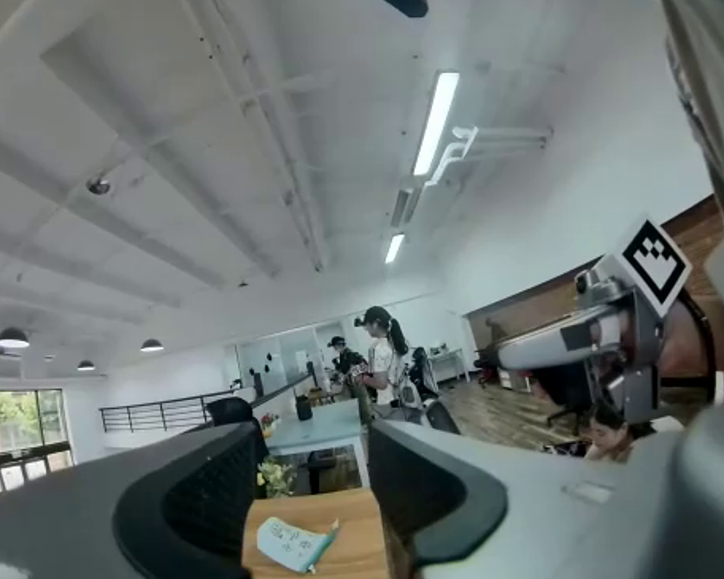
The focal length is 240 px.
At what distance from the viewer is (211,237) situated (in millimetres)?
3764

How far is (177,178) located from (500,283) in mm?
5077

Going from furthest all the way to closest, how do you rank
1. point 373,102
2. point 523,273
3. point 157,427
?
point 157,427 > point 523,273 > point 373,102

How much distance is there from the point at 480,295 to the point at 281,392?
418.2 cm

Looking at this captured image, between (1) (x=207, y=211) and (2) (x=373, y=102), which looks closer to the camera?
(2) (x=373, y=102)

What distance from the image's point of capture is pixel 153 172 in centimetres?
201.7

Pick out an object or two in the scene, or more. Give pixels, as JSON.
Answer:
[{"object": "pouch", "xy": [289, 543]}]

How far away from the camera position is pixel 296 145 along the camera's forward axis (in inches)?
91.45

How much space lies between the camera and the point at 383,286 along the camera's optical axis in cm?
594.5

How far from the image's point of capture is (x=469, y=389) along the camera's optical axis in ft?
14.677

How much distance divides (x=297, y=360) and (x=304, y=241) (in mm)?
2744

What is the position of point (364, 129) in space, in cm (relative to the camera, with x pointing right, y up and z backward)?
(8.0, 183.0, -252.4)

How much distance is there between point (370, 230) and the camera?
16.233 ft

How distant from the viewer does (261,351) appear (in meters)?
5.197

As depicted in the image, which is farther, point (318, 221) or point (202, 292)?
point (202, 292)

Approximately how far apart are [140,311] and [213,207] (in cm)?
438.5

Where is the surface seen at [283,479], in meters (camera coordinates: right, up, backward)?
(-0.392, -1.039, -1.024)

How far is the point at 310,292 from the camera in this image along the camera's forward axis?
573.6 cm
